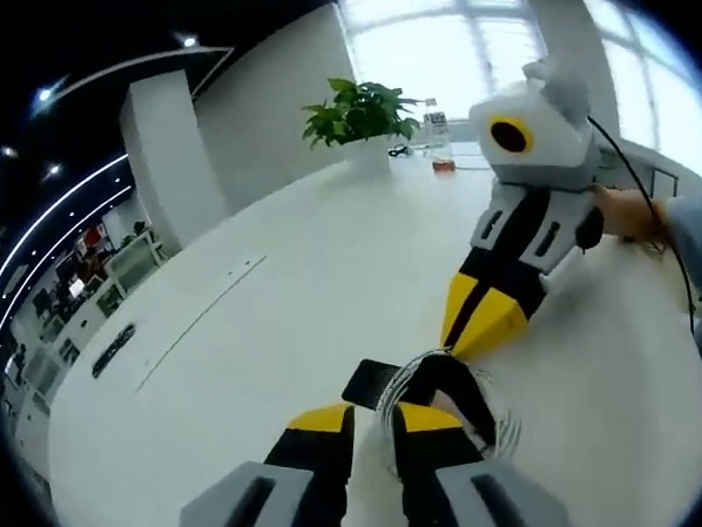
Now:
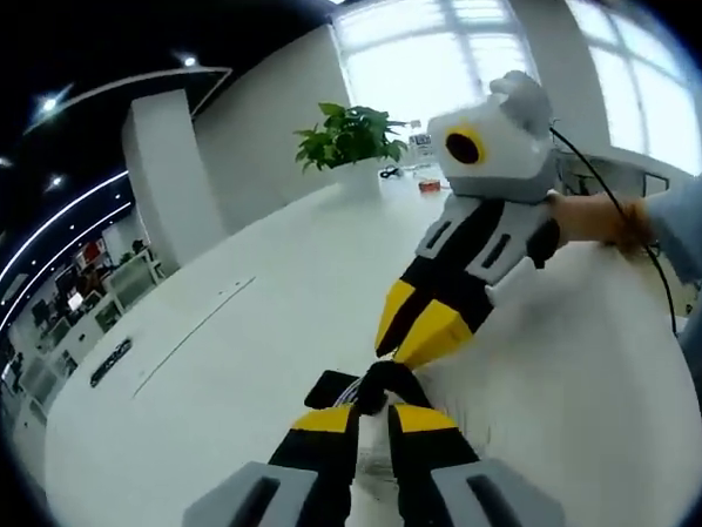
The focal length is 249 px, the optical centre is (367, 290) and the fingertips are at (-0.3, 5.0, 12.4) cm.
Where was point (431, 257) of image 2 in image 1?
[488, 248]
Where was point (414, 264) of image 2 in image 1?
[472, 256]
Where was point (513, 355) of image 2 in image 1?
[549, 346]
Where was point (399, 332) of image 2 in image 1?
[461, 323]
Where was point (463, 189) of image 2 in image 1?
[507, 177]
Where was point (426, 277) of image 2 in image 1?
[485, 268]
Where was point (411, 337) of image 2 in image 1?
[470, 327]
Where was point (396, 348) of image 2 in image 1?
[457, 337]
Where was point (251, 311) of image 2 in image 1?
[264, 294]
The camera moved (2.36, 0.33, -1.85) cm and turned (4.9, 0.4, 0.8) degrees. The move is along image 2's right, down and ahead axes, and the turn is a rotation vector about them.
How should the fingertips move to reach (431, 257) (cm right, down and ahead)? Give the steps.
Same point in image 1: (488, 248)
Lens distortion: too large to triangulate
Depth: about 15.9 cm
Right of the camera = (x - centre x) * depth / focal length = (431 - 367) * 15.9 / 249 = 4.1 cm
Down from the camera = (y - centre y) * depth / focal length = (257 - 290) * 15.9 / 249 = -2.1 cm
From the fingertips = (right, down, depth) - fingertips = (4.1, -2.1, 15.9) - (-0.3, 5.0, 12.4) = (4.4, -7.1, 3.5) cm
If I closed now, would that point be between the fingertips? no
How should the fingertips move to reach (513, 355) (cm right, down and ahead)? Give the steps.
Same point in image 1: (549, 346)
Lens distortion: too large to triangulate
Depth: about 15.3 cm
Right of the camera: about 10.5 cm
Down from the camera: about 4.7 cm
From the fingertips = (right, down, depth) - fingertips = (10.5, 4.7, 15.3) - (-0.3, 5.0, 12.4) = (10.8, -0.3, 2.9) cm
If I closed now, would that point be between the fingertips? no
